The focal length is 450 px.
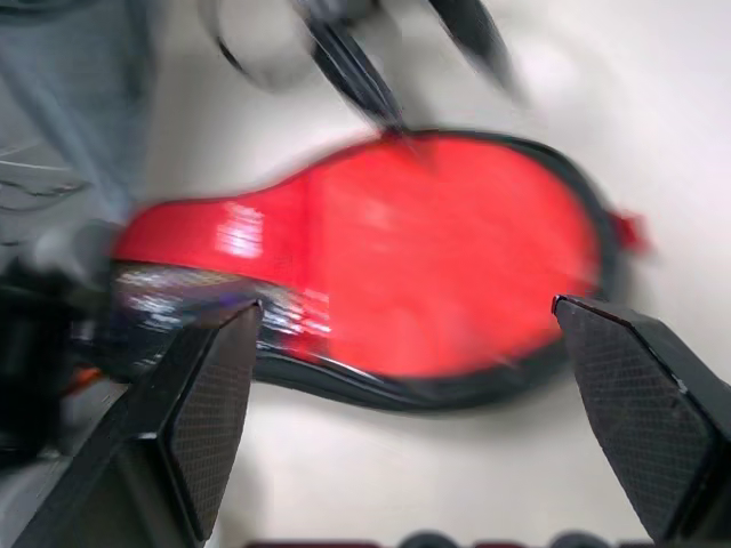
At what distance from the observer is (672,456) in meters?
0.06

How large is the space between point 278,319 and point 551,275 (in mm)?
140

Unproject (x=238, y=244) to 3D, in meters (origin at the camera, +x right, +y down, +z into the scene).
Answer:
(-0.071, -0.017, 0.265)

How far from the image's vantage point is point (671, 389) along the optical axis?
64 millimetres

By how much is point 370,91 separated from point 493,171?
0.08 m

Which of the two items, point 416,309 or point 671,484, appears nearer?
point 671,484

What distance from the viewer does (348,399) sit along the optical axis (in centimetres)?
21.5

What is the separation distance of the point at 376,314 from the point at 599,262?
11.4 centimetres

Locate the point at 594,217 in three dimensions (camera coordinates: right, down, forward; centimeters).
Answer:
(12.3, -2.9, 23.3)

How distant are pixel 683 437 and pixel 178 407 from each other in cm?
7.0

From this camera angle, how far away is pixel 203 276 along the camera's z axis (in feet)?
0.86

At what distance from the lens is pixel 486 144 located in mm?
265

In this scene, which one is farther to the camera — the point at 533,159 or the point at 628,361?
the point at 533,159

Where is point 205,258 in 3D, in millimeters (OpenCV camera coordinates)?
(-91, -9, 266)

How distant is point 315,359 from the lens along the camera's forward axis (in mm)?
222

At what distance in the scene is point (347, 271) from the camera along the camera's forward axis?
0.25 meters

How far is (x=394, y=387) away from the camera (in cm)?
21.3

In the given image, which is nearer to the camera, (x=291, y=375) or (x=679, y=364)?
(x=679, y=364)

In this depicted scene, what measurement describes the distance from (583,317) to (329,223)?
189 mm

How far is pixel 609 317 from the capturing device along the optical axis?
83 mm

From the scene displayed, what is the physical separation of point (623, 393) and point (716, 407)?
1.7cm
